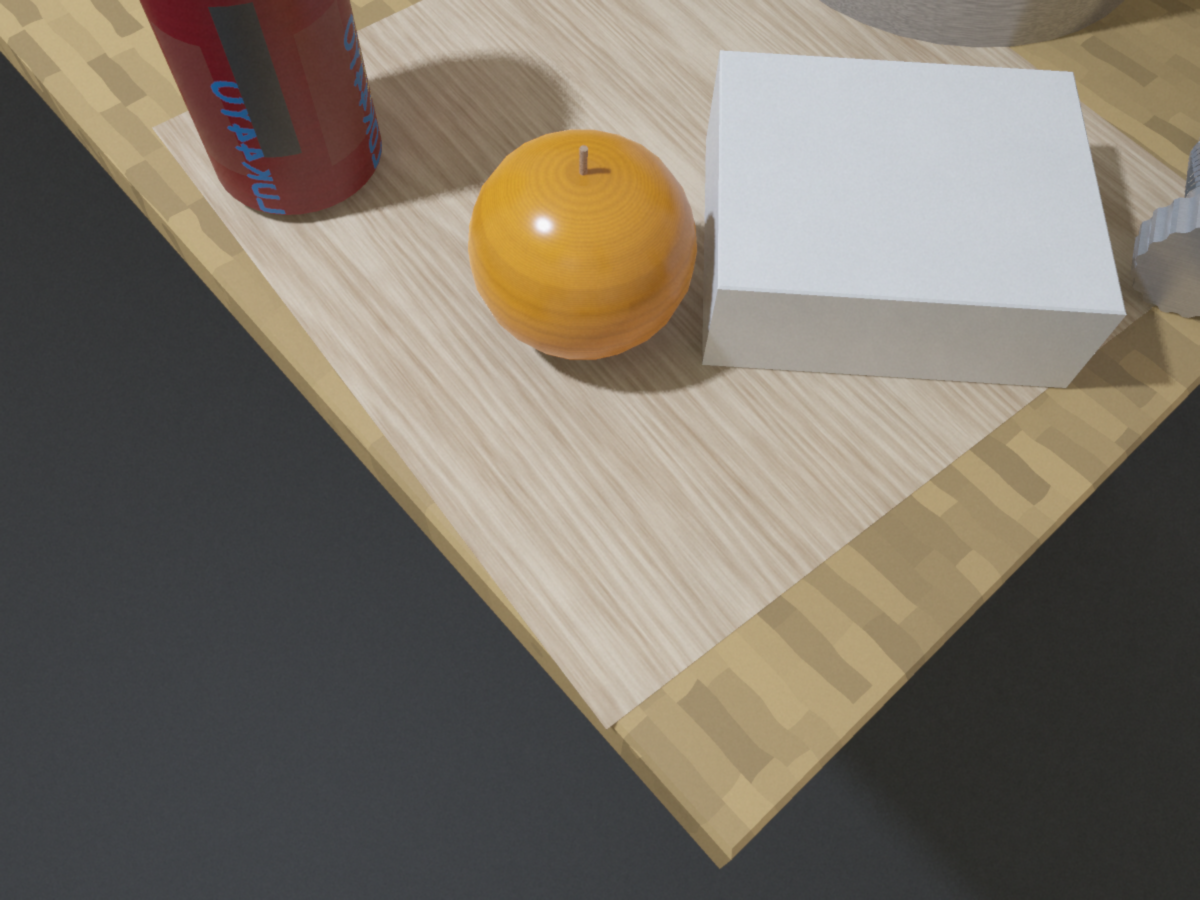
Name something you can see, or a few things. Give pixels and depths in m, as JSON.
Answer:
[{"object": "box", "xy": [903, 222], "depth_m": 0.341}]

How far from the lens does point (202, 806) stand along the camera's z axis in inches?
36.30

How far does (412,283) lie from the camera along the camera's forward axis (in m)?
0.38

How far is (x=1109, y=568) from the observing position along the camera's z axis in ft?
3.44

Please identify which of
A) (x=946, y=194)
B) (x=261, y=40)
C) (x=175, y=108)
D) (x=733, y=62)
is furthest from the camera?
(x=175, y=108)

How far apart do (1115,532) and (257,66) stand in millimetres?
1009

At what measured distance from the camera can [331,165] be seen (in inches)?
14.78

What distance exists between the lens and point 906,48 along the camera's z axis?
448 millimetres

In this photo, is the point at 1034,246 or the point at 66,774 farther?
the point at 66,774

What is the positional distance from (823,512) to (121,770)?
0.83 meters

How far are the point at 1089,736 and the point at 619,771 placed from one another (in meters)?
0.45

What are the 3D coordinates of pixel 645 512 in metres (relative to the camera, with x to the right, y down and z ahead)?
(0.015, 0.021, 0.341)

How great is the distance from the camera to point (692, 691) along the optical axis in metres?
0.31

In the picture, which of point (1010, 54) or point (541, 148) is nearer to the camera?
point (541, 148)

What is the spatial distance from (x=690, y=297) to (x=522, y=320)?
0.268 feet

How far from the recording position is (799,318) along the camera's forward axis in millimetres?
339

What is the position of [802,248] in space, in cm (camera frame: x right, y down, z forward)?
(6.7, -6.6, 33.5)

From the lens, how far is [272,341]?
14.64 inches
